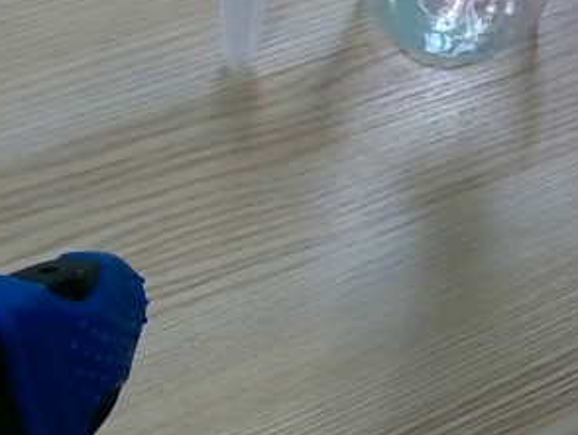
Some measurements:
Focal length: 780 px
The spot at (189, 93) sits 31.6 cm from the camera.
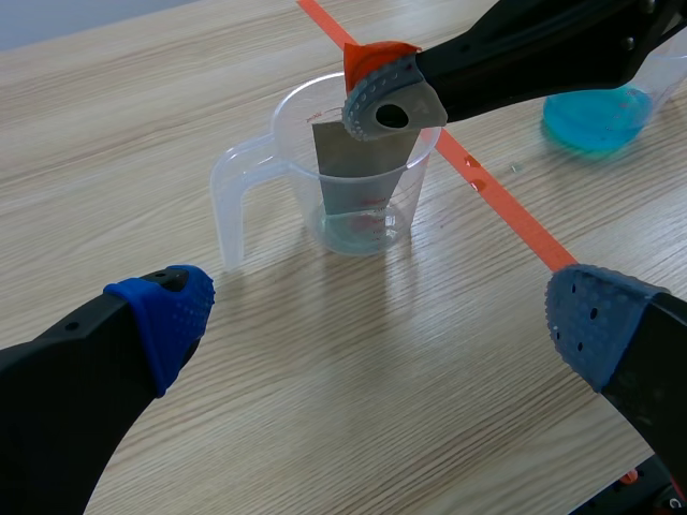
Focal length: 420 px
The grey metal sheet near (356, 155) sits 22.1 cm from the camera.
